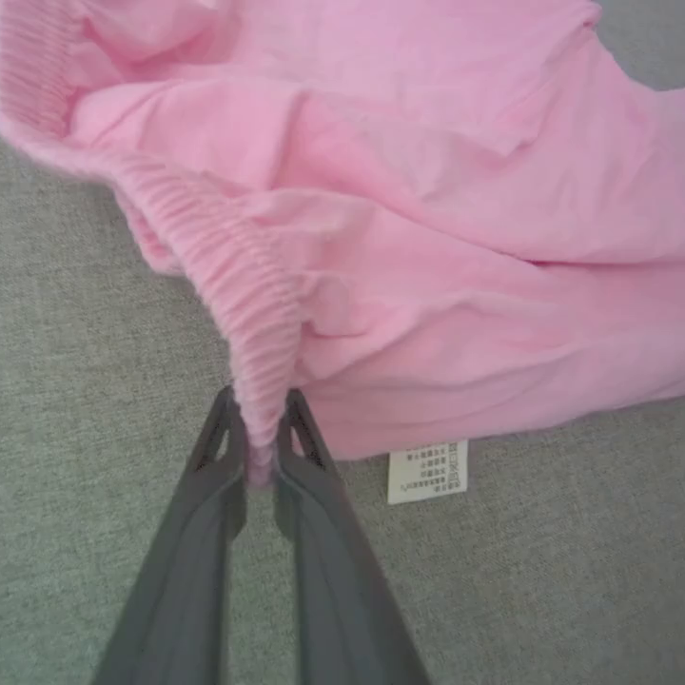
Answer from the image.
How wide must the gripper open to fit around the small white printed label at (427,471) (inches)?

Looks like 0.6in.

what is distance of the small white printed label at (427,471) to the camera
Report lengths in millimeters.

About 142mm.

